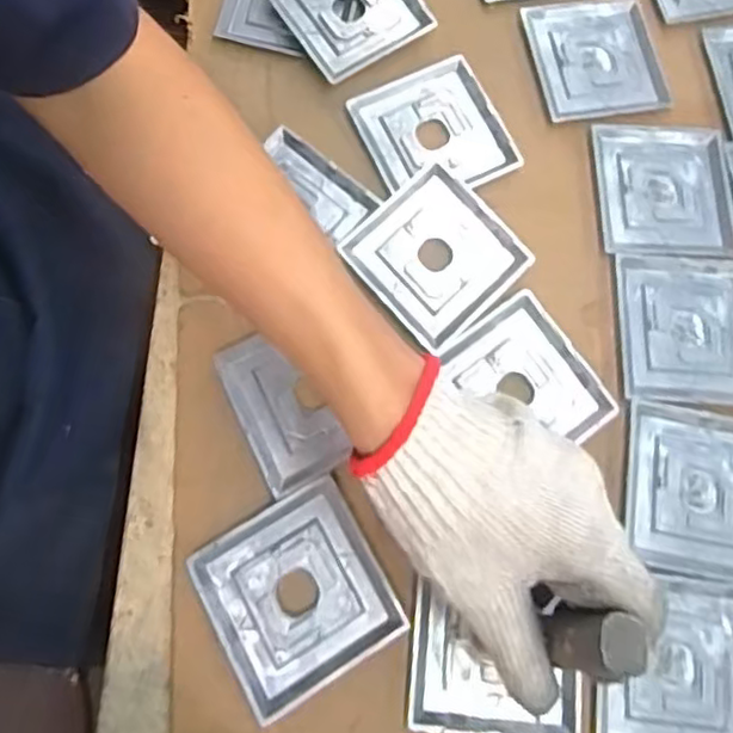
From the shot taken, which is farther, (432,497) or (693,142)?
(693,142)

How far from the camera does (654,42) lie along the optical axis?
512 mm

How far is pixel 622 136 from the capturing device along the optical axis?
499 millimetres

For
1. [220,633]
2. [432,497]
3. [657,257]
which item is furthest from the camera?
[657,257]

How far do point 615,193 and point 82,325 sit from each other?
360mm

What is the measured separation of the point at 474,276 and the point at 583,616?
0.659 ft

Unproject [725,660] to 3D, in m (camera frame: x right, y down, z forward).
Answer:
(0.196, 0.152, 0.465)

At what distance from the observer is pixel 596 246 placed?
48.8cm

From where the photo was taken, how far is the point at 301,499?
0.453 metres

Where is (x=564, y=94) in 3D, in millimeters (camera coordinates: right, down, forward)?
(138, -191, 502)

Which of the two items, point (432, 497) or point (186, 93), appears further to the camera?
point (432, 497)

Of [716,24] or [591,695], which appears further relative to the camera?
[716,24]

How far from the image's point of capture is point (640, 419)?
478 mm

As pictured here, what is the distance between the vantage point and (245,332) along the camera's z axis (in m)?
0.464

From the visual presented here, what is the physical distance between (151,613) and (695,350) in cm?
35.3

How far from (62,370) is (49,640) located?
164mm

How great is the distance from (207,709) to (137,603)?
64 mm

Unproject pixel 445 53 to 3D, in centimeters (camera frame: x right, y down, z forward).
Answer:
(5.5, -21.9, 49.4)

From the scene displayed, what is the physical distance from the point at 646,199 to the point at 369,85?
0.659 feet

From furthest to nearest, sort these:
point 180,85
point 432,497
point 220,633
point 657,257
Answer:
point 657,257
point 220,633
point 432,497
point 180,85

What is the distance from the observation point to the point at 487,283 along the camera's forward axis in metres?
0.477

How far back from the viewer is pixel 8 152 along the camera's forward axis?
1.512ft

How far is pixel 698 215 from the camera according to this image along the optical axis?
1.625ft
